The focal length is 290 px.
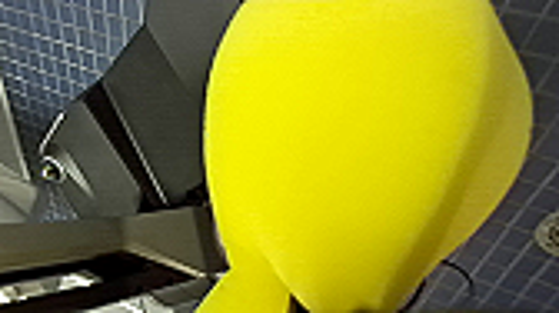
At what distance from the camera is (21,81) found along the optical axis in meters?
0.824

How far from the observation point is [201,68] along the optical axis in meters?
0.343

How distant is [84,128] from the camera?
48.3 cm

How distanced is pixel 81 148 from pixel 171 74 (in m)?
0.241

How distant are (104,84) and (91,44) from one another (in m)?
0.308

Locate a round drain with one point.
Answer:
[550, 234]

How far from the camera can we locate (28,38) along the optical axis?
74.7 centimetres

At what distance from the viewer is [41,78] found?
2.613 feet

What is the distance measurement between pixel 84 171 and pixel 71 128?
0.282ft

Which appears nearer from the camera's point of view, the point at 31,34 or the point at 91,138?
the point at 91,138

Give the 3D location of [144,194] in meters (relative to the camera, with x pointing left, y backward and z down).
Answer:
(0.210, -0.480, 0.059)

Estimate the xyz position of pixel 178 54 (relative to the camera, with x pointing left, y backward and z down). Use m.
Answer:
(0.112, -0.346, -0.124)

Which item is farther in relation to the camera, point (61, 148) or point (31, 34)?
point (31, 34)

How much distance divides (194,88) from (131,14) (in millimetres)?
406

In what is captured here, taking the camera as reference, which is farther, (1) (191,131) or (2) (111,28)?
(2) (111,28)

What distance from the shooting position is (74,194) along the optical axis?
0.574m

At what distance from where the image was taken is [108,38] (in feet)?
2.214

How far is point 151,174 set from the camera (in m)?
0.501
